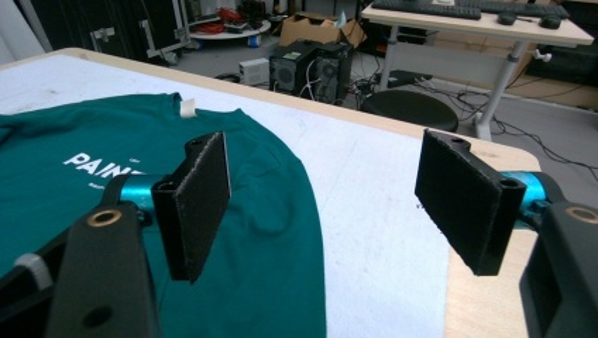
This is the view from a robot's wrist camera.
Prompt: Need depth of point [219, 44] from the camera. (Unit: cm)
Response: Looks like 301.0 cm.

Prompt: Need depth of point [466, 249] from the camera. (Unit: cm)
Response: Looks like 8.8 cm.

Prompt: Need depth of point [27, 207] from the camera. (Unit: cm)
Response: Looks like 29.5 cm.

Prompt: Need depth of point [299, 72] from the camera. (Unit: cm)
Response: Looks like 171.3 cm.

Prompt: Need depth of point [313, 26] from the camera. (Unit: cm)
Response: Looks like 247.5 cm.

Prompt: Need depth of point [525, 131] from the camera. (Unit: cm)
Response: Looks like 186.0 cm.

